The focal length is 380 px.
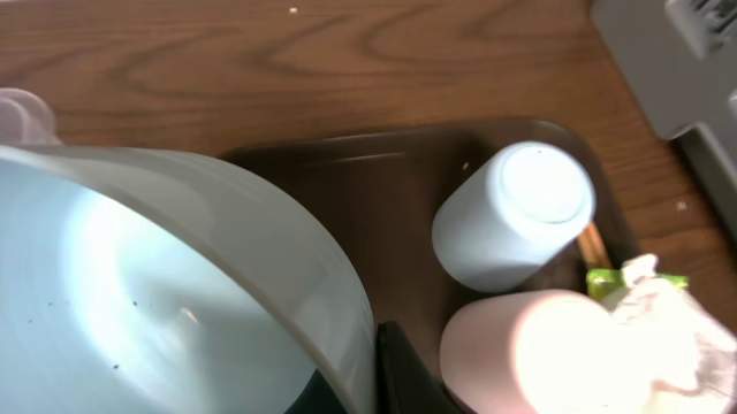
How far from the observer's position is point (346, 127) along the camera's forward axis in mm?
294

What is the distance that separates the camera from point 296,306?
6.3 cm

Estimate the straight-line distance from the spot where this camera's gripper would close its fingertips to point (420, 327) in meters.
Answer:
0.153

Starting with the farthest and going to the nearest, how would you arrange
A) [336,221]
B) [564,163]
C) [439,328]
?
1. [336,221]
2. [439,328]
3. [564,163]

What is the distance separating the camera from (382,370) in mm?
72

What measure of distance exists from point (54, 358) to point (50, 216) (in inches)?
1.56

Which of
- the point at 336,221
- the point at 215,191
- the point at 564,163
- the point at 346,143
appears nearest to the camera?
the point at 215,191

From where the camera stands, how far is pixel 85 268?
107 millimetres

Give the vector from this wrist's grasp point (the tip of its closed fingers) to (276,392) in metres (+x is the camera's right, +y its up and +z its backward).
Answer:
(-0.028, -0.024, -0.020)

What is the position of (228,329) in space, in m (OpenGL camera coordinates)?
(-0.045, -0.038, -0.117)

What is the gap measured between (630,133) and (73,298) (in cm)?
38.2

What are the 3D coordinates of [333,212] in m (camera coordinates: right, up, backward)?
(-0.027, -0.003, -0.264)

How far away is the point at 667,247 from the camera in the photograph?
0.911ft

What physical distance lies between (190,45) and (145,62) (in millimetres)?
38

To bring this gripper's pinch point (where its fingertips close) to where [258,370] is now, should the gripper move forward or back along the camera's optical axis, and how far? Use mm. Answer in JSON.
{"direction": "forward", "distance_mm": 22}

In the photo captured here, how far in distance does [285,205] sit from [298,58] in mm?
264

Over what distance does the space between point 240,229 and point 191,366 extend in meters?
0.076

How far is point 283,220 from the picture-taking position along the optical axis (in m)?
0.083

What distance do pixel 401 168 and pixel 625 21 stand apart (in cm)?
25.7

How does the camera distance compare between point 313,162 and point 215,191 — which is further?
point 313,162

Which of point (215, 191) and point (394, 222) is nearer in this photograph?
point (215, 191)

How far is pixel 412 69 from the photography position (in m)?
0.323

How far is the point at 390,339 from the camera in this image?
0.079 metres

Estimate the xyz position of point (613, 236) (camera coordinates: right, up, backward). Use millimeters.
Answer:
(180, -21, -276)

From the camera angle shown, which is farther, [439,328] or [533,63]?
[533,63]

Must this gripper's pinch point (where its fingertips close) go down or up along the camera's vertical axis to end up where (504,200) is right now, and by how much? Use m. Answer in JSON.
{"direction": "up", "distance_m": 0.037}

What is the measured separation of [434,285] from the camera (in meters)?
0.250
